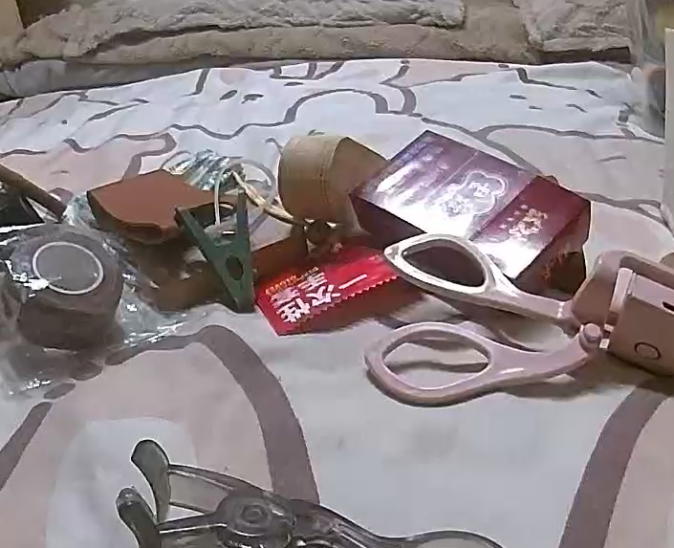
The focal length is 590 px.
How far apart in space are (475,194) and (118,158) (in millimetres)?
389

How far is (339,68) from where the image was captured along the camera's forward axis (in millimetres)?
738

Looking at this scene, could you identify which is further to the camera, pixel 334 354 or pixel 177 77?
pixel 177 77

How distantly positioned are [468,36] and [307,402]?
0.82 metres

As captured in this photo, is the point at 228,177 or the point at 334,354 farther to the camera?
the point at 228,177

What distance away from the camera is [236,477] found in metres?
0.15

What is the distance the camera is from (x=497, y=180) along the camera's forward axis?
242 millimetres

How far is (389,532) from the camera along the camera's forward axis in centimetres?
13.0

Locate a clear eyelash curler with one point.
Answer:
(274, 534)

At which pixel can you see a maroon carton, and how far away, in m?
(475, 198), 0.237 m

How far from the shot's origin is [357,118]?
530 mm

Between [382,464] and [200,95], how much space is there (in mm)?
663

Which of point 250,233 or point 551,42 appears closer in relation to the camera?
point 250,233

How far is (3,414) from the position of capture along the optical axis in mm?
183

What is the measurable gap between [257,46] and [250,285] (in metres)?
0.76

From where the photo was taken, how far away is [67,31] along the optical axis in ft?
3.20

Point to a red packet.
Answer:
(322, 298)

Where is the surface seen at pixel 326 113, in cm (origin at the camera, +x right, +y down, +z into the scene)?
(-0.6, -15.5, 55.4)

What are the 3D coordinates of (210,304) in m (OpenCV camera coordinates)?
(-0.052, 0.012, 0.243)

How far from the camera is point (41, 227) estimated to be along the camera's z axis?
0.23m
